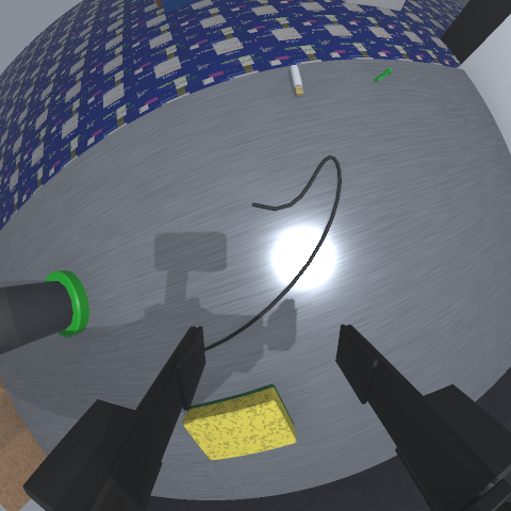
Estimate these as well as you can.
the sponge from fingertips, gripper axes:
left by 2.4 centimetres, down by 13.0 centimetres, forward by 6.1 centimetres
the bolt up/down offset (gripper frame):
up by 28.9 centimetres
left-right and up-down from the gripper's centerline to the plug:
right by 3.9 centimetres, up by 24.4 centimetres
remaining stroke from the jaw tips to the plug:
11.6 centimetres
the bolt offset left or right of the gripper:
right by 16.9 centimetres
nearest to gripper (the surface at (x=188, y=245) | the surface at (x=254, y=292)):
the surface at (x=254, y=292)
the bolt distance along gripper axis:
12.1 centimetres
